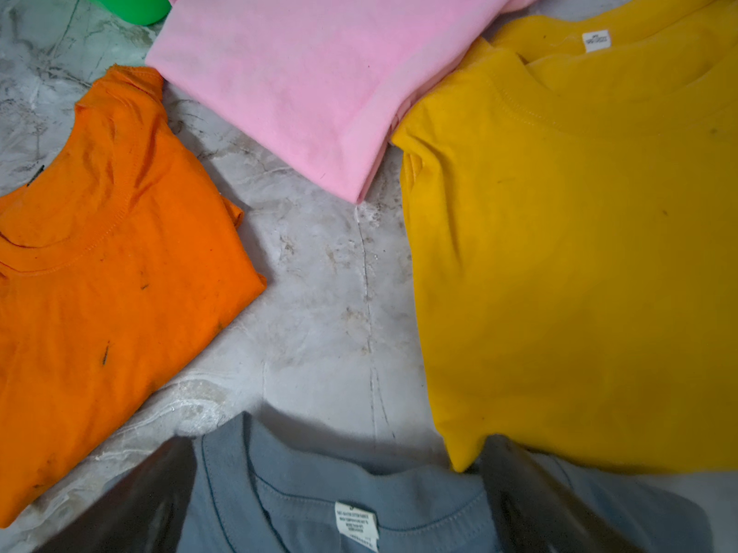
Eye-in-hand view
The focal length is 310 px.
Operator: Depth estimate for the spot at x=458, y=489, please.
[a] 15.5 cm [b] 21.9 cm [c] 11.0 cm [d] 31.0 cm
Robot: a
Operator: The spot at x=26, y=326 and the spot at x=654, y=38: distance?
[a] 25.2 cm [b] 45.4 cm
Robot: b
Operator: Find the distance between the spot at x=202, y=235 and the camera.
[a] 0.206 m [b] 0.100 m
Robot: a
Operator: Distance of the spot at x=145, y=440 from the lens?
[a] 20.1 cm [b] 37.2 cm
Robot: a
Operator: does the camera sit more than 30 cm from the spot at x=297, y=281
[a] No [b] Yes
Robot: a
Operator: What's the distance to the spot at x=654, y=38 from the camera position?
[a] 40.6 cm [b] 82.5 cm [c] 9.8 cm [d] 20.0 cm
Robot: d
